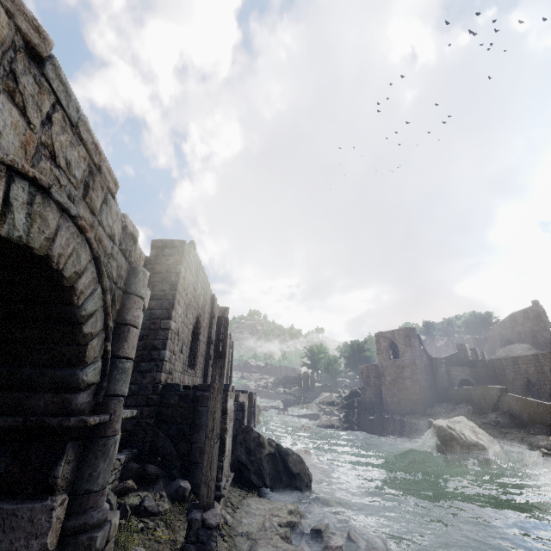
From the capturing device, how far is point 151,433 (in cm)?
859

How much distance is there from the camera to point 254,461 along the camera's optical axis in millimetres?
12125

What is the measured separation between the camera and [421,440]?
28.1 m

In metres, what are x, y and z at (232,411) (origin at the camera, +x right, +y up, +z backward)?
(-1.61, -5.01, -10.18)

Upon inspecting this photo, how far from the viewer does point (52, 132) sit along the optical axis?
10.3 feet

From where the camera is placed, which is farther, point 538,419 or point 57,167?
point 538,419

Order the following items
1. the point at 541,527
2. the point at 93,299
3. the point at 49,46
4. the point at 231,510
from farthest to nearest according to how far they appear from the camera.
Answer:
the point at 541,527, the point at 231,510, the point at 93,299, the point at 49,46

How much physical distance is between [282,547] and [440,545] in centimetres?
786

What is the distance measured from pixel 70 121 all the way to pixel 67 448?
446 centimetres

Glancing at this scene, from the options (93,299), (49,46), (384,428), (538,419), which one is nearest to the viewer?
(49,46)

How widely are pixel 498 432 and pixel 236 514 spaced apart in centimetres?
2807

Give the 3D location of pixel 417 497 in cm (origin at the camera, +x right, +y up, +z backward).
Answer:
(816, -1270, -1578)

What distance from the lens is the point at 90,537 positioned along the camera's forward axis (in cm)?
397

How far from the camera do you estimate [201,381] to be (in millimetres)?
17781

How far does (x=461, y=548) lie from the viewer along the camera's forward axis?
1048 cm

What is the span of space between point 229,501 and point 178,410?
12.9 ft

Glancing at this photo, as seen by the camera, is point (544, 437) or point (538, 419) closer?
point (544, 437)

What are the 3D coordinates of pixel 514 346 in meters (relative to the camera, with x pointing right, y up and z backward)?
(52.03, -15.47, -60.00)

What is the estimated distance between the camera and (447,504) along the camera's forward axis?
596 inches

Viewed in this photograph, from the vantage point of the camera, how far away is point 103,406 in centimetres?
472

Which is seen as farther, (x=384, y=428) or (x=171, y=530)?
(x=384, y=428)

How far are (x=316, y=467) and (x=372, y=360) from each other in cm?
6230

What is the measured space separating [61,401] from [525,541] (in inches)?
719
